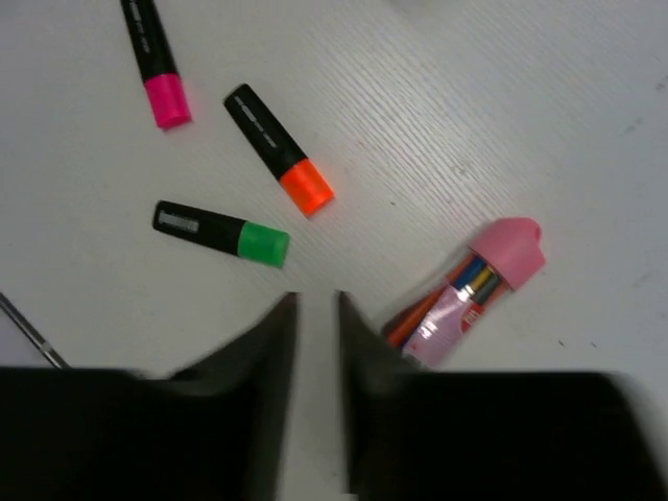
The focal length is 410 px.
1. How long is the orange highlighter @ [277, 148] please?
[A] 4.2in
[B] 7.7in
[A]
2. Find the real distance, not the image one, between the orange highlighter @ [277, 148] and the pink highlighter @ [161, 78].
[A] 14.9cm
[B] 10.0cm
[B]
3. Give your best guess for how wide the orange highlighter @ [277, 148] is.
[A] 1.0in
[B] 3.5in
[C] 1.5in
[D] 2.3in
[A]
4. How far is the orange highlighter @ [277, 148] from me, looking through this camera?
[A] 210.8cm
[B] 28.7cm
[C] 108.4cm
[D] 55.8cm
[B]
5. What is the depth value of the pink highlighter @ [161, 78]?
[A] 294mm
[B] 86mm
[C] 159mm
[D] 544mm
[A]
